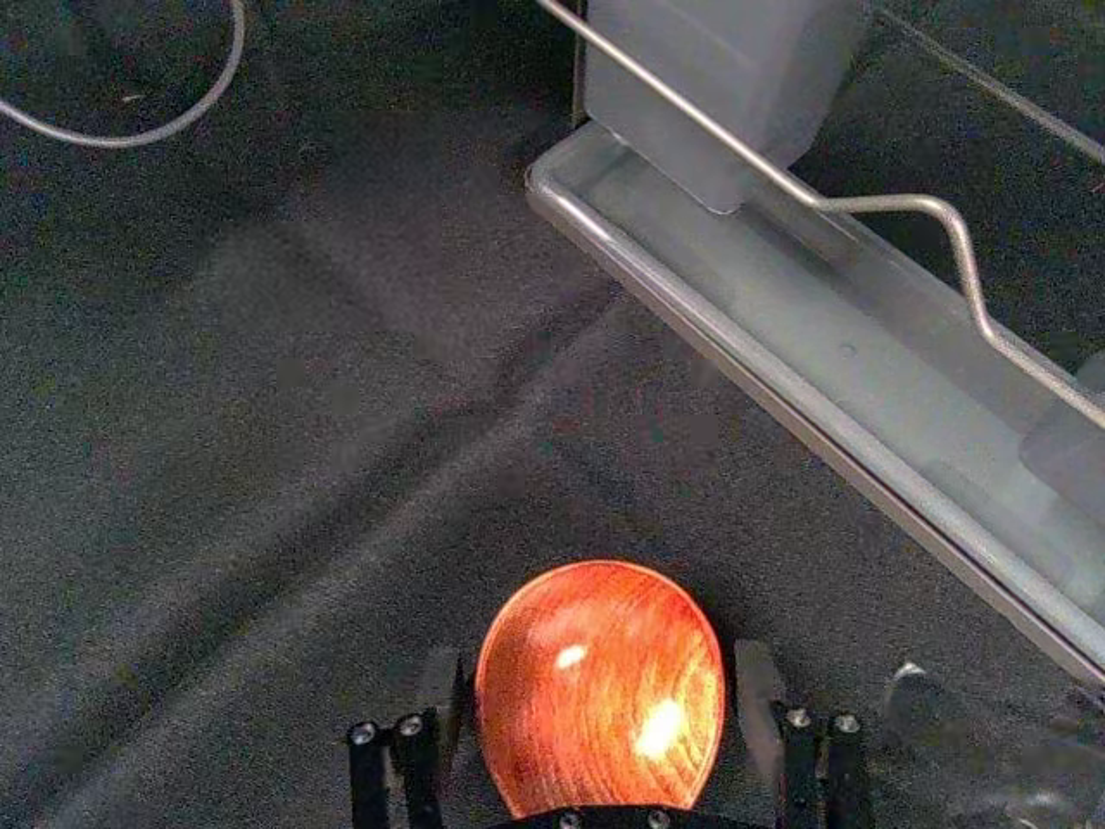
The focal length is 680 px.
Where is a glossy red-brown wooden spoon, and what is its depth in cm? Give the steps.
Location: (599, 674)
Edges: (476, 693), (723, 680)
Size in pixels = √((723 − 476)² + (693 − 680)²) = 247 px
True size ≈ 6.3 cm
Distance = focal length × true size ÷ size in pixels = 680 × 6.3 ÷ 247 = 17.3 cm
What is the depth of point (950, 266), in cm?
23.9
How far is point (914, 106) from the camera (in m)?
0.269
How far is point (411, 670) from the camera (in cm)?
19.1
